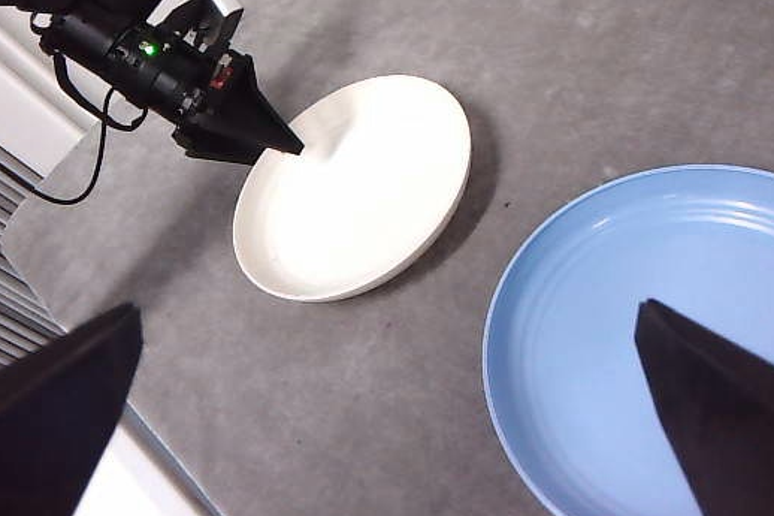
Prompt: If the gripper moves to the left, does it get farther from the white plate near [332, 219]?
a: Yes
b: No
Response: b: No

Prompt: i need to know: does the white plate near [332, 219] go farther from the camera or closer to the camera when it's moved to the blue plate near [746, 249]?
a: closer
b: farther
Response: a: closer

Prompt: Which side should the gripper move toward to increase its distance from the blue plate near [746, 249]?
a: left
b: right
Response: a: left

